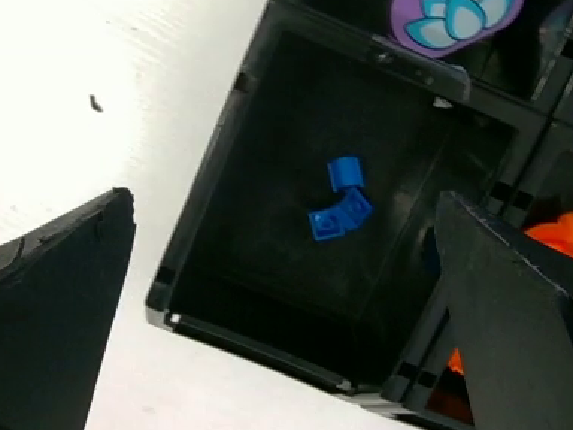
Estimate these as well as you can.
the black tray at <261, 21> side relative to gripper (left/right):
left
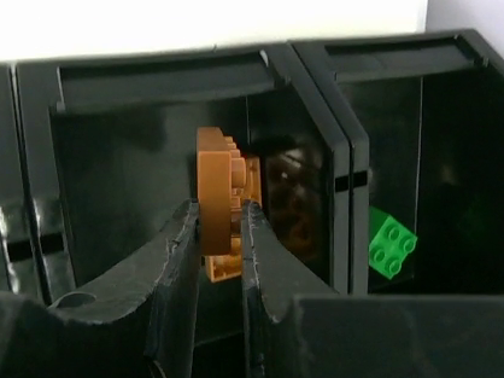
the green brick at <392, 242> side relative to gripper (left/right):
right
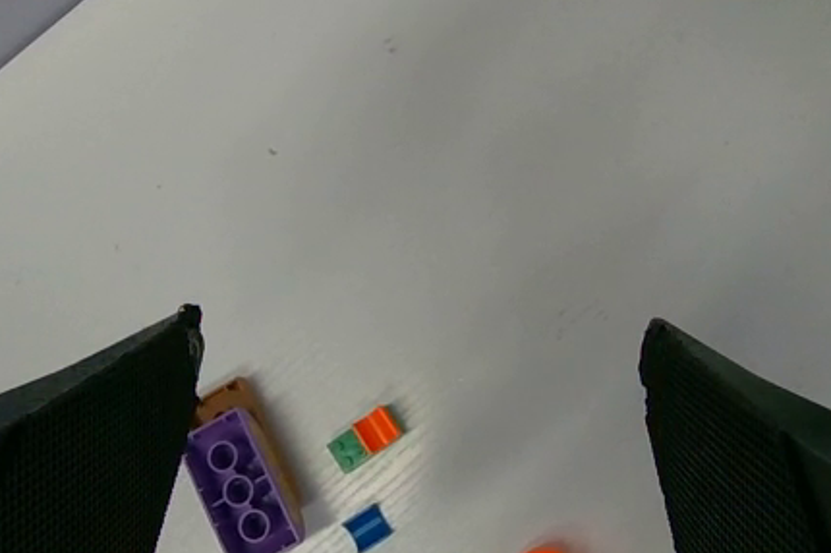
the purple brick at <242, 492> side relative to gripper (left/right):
left
